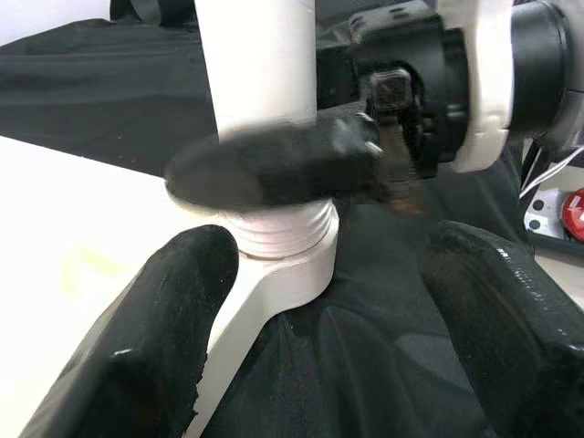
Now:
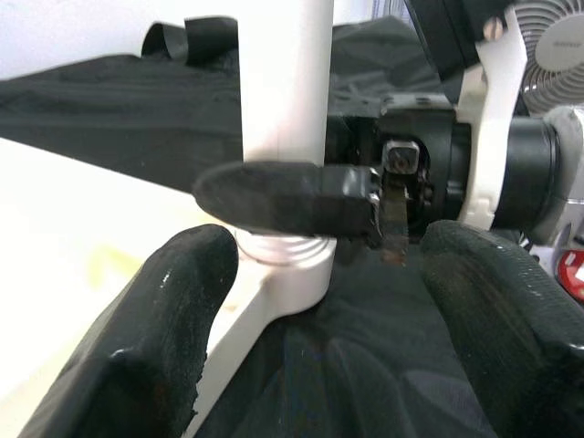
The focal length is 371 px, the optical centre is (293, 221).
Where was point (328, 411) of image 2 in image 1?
[324, 386]
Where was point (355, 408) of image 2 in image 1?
[351, 380]
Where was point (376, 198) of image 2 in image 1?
moved
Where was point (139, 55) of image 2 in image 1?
[108, 19]
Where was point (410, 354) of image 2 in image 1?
[406, 320]
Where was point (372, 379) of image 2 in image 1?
[368, 349]
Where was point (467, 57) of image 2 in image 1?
out of view
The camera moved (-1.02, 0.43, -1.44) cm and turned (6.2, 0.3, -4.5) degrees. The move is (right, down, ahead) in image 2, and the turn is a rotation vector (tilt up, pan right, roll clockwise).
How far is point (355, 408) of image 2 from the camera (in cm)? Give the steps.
Same point in image 1: (351, 380)
Lens distortion: small
Corrected for the turn = (351, 380) rotated by (-6.2, -0.3, 4.5) degrees = (337, 434)
Disparity in y = 434 − 408 = 26 px
Pixels from centre = 434 − 221 = 213 px
Depth = (focal length × move down − pixels from centre × move ahead) / disparity = (371 × 0.43 − 213 × (-1.44)) / 26 = (159.53 − (-306.72)) / 26 = 466.25 / 26 = 17.9 cm
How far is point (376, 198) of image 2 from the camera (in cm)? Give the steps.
Same point in image 1: it moved, so can't triangulate
Estimated depth ≈ 12.1 cm
